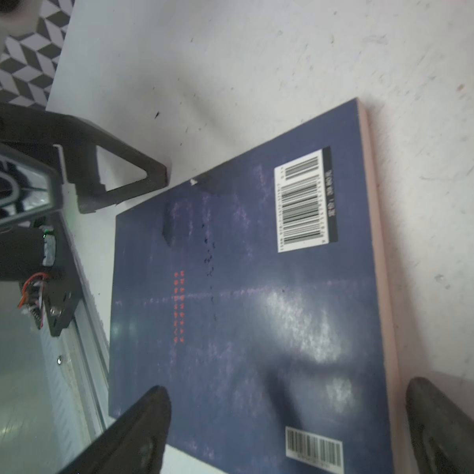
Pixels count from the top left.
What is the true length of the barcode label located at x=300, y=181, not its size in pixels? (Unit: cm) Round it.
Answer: About 4 cm.
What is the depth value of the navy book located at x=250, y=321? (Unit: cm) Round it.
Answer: About 12 cm.
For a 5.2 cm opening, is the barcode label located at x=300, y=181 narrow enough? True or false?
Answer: True.
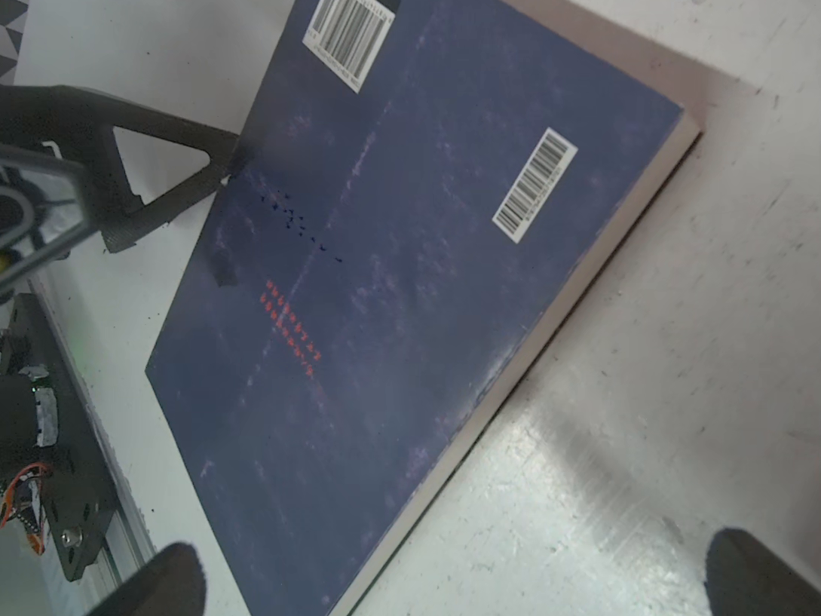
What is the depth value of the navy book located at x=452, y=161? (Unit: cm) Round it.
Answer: About 14 cm.
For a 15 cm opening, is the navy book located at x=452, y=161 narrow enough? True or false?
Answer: False.
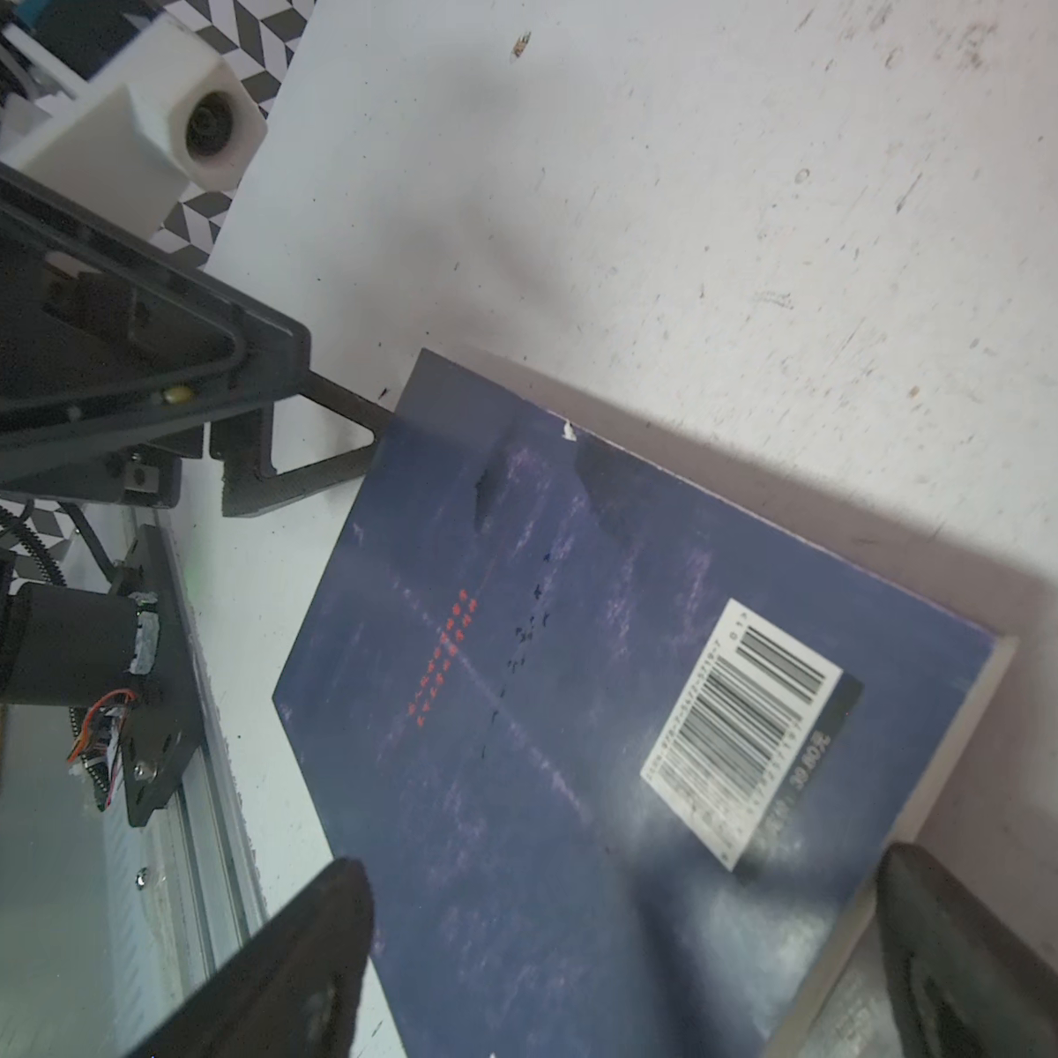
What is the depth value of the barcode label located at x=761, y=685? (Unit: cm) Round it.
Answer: About 11 cm.
